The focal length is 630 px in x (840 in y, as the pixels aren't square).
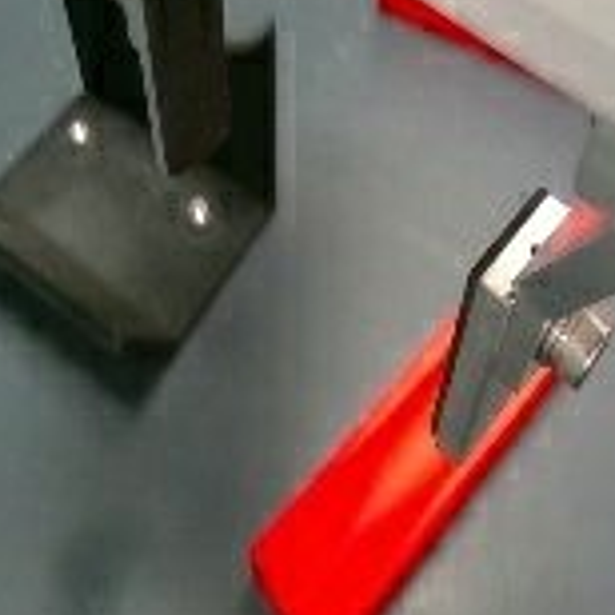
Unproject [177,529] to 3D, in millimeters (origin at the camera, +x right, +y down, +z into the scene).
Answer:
(-49, 62, 227)

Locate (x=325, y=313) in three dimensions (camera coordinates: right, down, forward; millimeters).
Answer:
(8, 2, 277)

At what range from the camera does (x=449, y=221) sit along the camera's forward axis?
0.306 metres

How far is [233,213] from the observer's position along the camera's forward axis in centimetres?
29.4

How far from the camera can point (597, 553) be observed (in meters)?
0.228

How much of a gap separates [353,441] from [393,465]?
0.051 ft

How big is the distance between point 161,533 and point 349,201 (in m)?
0.151

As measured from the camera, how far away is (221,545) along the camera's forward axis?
224 mm

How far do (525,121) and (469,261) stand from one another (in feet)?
0.282

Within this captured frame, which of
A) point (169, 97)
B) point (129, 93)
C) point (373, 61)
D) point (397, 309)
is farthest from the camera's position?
point (373, 61)

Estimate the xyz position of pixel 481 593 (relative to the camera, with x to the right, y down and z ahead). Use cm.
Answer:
(6.2, 7.7, 21.9)

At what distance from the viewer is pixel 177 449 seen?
24.3 cm

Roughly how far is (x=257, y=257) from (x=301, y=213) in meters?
0.030

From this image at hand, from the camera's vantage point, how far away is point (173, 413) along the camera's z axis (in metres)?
0.250

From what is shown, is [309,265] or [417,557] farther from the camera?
[309,265]

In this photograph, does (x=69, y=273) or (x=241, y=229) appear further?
(x=241, y=229)

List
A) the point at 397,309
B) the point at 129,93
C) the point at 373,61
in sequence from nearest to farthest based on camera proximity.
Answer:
the point at 397,309, the point at 129,93, the point at 373,61

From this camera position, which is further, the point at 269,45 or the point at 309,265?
the point at 309,265

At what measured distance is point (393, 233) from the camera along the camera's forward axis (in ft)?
0.987

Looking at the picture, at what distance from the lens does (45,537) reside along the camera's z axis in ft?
0.733

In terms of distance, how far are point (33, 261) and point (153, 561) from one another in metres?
0.100

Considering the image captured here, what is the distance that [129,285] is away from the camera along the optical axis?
0.272 metres

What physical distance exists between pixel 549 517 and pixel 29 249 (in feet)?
0.723
